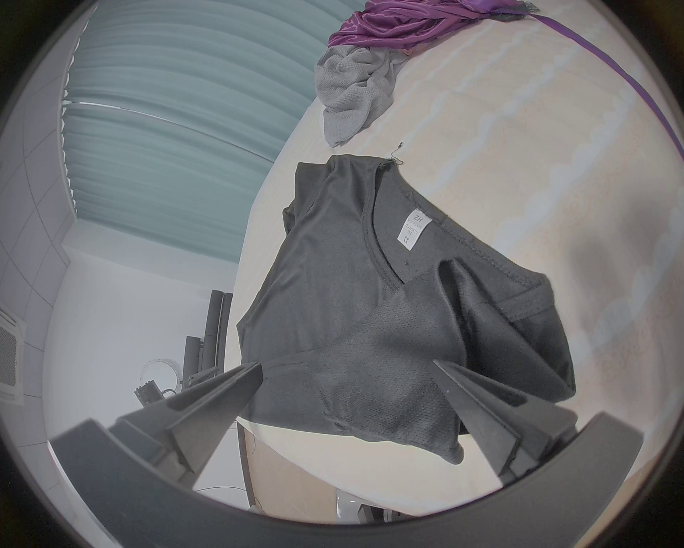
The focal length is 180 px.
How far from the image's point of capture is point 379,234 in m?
0.17

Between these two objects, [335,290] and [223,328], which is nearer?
[335,290]

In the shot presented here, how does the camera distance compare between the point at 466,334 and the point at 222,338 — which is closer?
the point at 466,334

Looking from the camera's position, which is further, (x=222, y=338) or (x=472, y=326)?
(x=222, y=338)

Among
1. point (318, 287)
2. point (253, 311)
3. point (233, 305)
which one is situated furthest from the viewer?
point (233, 305)

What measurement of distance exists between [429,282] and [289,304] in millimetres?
239

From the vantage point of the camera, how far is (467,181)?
0.378 feet

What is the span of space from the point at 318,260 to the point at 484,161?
0.708 ft

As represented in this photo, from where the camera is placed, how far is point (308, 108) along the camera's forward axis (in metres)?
0.83

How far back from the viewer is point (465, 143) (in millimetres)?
118

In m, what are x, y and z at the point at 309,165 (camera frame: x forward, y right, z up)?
(0.322, -0.063, 0.210)

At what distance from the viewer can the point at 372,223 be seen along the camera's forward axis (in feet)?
0.60

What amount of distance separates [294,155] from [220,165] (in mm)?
1195

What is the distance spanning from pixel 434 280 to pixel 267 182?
118.5cm

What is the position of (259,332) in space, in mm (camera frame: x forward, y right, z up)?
(402, -194, -137)

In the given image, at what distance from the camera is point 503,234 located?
0.09 meters

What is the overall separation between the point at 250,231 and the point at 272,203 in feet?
1.39

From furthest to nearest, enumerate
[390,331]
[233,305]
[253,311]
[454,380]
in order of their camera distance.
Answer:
[233,305] → [253,311] → [390,331] → [454,380]

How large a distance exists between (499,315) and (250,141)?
1734 mm

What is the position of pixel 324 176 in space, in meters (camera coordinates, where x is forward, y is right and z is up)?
(0.295, -0.030, 0.168)

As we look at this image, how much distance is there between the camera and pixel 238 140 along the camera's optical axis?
114.0 centimetres

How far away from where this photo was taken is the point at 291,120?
1111 millimetres

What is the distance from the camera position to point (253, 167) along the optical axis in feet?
4.51
